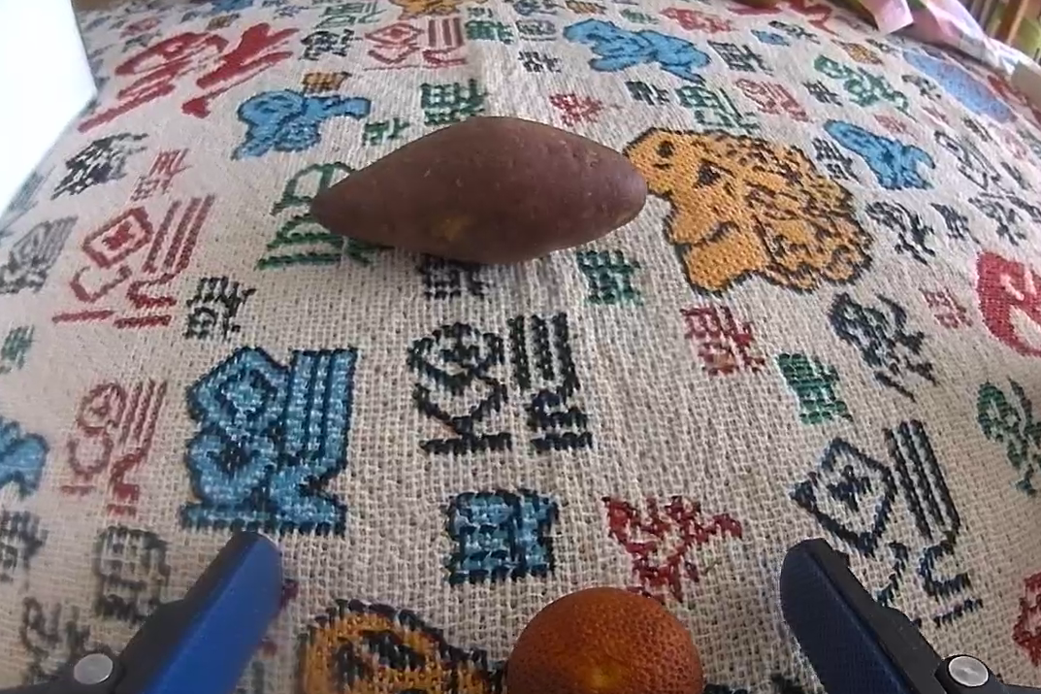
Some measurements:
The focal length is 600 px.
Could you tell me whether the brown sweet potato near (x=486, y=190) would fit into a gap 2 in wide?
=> Yes.
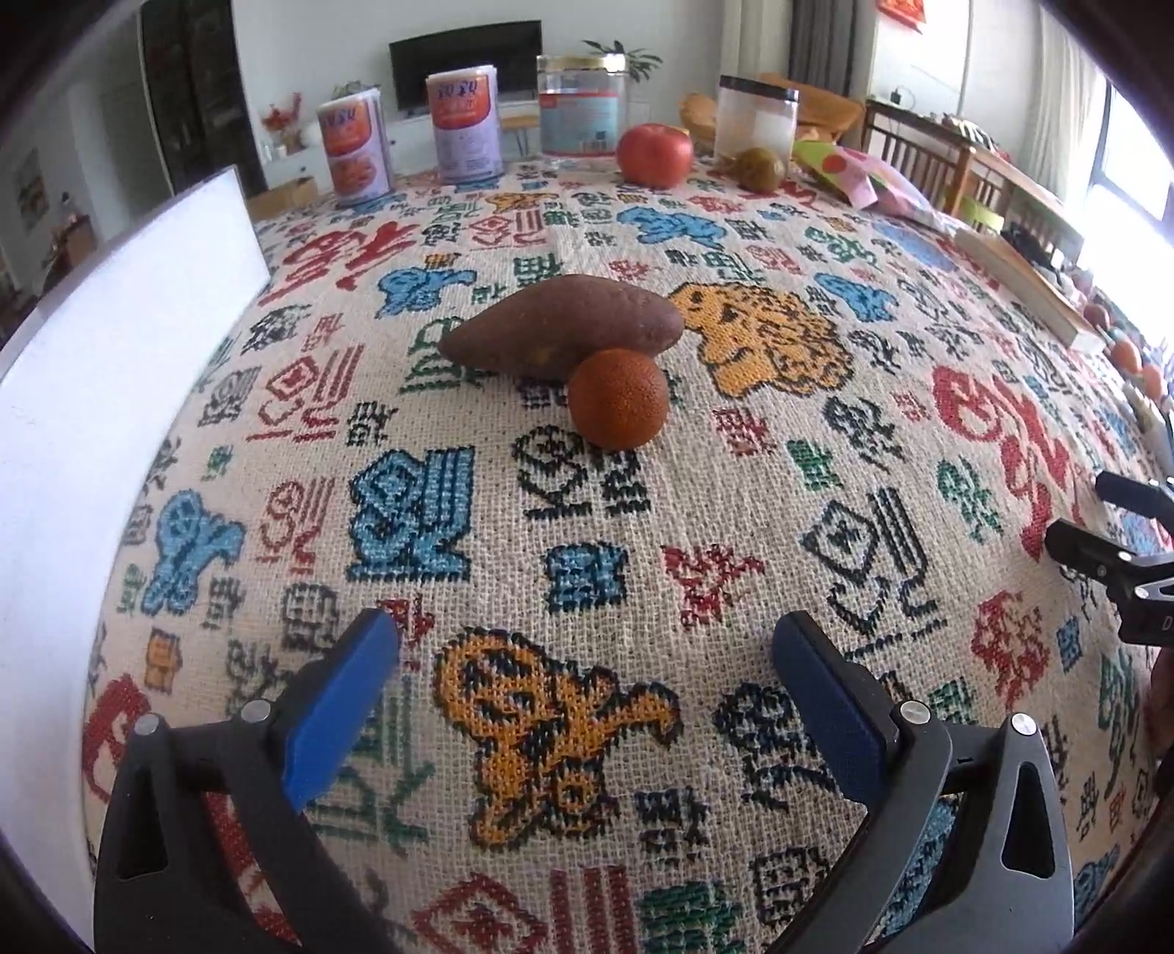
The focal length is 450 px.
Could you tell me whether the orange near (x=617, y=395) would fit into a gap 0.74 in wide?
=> No.
